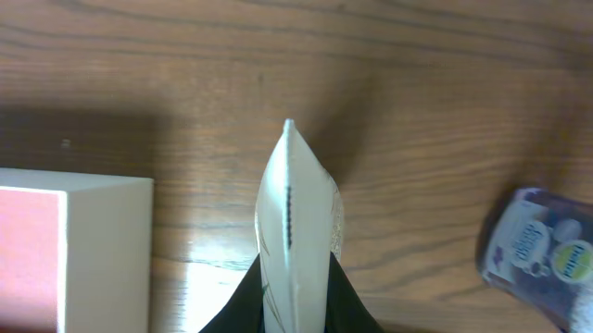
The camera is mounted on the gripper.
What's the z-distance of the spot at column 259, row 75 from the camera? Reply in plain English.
Relative to the camera, the spot at column 259, row 75 sits at a depth of 9.8 inches.
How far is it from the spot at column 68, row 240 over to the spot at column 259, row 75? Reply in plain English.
The distance separating the spot at column 68, row 240 and the spot at column 259, row 75 is roughly 6.8 inches.
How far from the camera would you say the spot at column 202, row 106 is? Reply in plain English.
The photo places the spot at column 202, row 106 at a depth of 10.0 inches.
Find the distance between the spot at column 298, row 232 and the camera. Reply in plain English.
The distance between the camera and the spot at column 298, row 232 comes out to 2.7 inches.
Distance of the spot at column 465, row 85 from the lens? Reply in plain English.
Relative to the camera, the spot at column 465, row 85 sits at a depth of 9.3 inches.
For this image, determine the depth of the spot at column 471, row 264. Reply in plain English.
Along the camera's viewing axis, the spot at column 471, row 264 is 9.5 inches out.
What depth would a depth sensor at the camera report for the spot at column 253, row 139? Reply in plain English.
From the viewpoint of this photo, the spot at column 253, row 139 is 9.9 inches away.
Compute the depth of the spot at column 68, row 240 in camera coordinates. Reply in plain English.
From the viewpoint of this photo, the spot at column 68, row 240 is 6.7 inches away.
